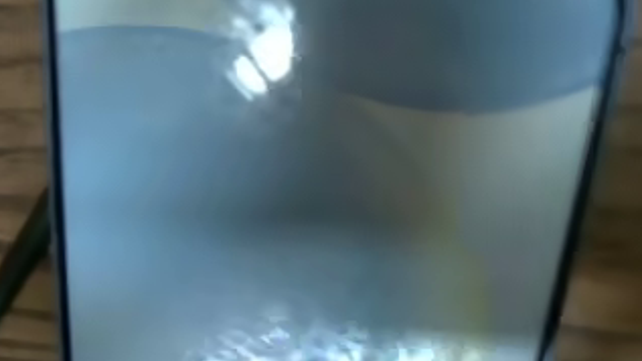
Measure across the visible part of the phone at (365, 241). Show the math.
True size ≈ 7.5 cm
Edges: (57, 241), (574, 241)
Size in pixels = 574 − 57 = 517 px
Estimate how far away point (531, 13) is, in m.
0.08
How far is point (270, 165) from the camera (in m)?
0.09
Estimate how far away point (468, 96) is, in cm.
8.6
